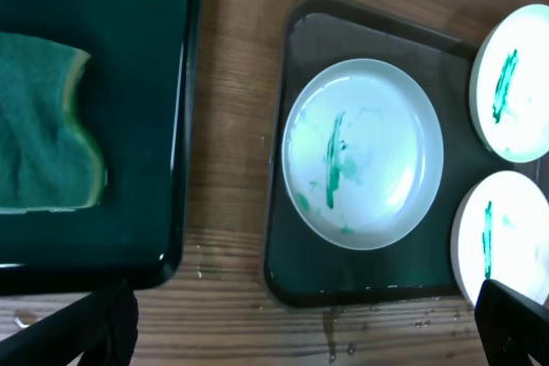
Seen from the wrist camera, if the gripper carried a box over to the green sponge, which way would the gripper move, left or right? Left.
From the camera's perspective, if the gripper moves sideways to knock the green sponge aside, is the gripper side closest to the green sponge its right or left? Left.
